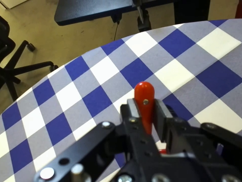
From the camera's viewpoint, the closer of the point at column 133, row 112 and the point at column 226, row 120 is the point at column 133, row 112.
The z-distance from the camera to the handle at column 144, row 109 is 15.8 cm.
From the camera, the point at column 208, row 82 is more distant than the point at column 194, row 130 by 14.5 cm.
The point at column 142, row 24 lies at roughly 38.5 cm from the camera.
The point at column 87, row 61 sits 35.2 cm from the camera.
